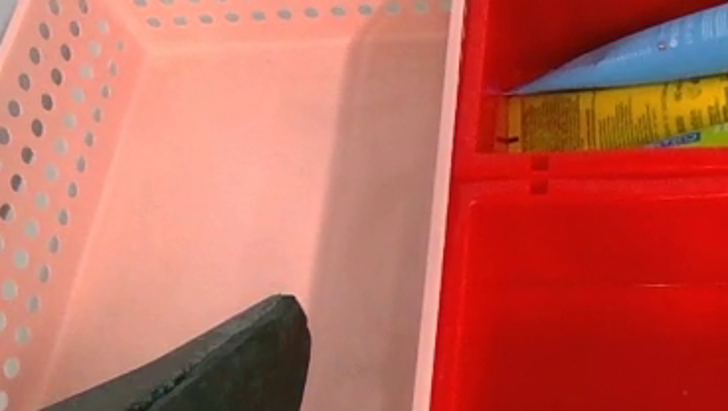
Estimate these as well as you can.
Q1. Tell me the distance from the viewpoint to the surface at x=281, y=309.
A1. Approx. 14.4 cm

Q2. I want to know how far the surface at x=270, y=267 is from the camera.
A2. Approx. 41.9 cm

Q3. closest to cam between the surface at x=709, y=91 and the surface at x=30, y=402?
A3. The surface at x=709, y=91

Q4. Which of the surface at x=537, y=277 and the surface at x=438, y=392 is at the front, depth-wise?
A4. The surface at x=438, y=392

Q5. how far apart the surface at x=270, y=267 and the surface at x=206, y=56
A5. Approx. 14.3 cm

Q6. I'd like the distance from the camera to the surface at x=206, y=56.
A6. Approx. 49.9 cm

